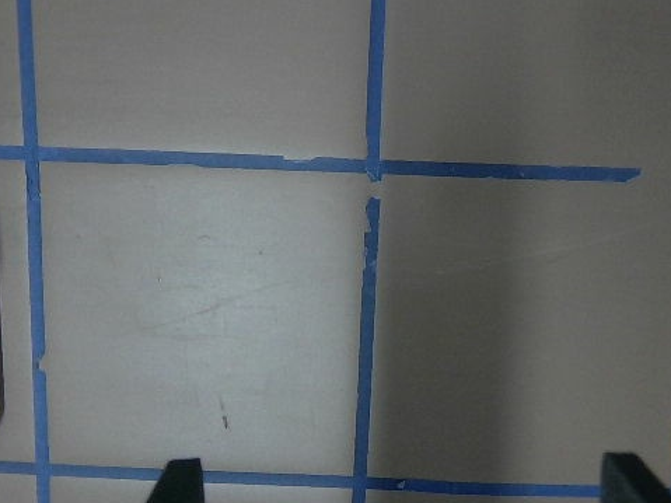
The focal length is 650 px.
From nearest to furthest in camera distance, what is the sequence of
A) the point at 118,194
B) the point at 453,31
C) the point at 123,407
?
the point at 453,31 → the point at 118,194 → the point at 123,407

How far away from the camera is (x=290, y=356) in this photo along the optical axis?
48.3 centimetres

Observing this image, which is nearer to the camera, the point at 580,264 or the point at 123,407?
the point at 580,264

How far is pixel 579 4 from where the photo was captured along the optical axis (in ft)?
1.41

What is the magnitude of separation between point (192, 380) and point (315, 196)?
166mm

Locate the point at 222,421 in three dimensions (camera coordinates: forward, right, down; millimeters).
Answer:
(494, -85, 127)

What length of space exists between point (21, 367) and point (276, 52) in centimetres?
29.9

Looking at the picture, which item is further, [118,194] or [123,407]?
[123,407]

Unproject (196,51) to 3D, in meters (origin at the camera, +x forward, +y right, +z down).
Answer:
(0.444, -0.095, -0.137)

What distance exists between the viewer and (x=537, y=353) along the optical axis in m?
0.48

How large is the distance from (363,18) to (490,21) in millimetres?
86

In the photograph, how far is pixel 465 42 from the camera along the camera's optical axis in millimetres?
437

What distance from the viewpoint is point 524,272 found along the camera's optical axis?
0.47m

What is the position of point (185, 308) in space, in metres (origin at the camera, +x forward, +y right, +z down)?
(0.478, -0.109, 0.042)

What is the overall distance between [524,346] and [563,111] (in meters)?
0.17

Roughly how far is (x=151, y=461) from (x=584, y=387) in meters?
0.33

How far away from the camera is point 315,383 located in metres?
0.49

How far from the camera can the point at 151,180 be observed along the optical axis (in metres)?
0.46

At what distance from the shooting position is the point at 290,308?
476mm

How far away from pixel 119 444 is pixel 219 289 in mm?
145

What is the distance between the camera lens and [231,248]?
469 mm

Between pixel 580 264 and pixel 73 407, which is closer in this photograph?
pixel 580 264

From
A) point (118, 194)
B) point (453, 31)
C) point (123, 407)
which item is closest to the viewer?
point (453, 31)
